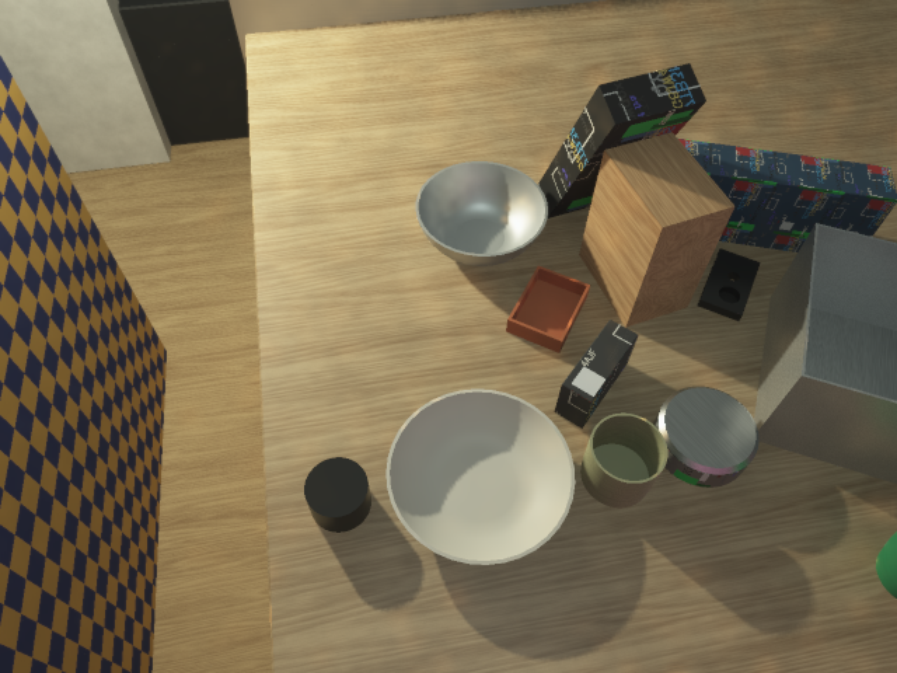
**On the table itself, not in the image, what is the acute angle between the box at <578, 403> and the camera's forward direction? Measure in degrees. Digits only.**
35

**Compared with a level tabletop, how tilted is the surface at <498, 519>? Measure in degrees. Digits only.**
1

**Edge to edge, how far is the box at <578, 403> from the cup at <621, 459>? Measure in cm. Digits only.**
1.9

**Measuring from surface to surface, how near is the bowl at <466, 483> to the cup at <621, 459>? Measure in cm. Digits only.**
1.1

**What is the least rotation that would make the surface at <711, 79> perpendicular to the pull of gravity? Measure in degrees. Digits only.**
0

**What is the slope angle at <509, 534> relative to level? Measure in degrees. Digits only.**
31

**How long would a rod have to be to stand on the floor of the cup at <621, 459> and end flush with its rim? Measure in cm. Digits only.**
5.1

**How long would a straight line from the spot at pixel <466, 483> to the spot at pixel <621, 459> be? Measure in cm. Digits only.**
13.9

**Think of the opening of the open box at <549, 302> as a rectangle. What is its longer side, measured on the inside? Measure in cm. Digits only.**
7.1

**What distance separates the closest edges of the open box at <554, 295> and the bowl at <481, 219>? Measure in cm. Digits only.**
2.0

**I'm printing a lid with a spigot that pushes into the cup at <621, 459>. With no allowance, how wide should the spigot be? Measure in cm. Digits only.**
5.8

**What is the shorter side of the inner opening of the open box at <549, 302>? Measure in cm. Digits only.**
5.1

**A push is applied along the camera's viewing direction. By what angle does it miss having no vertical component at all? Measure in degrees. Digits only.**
55

